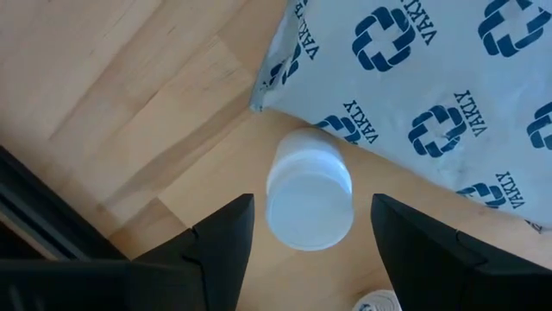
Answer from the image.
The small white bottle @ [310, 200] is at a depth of eleven centimetres.
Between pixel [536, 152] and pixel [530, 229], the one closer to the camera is pixel [536, 152].
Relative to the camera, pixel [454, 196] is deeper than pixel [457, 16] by seven centimetres.
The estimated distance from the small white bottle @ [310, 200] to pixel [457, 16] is nine centimetres.
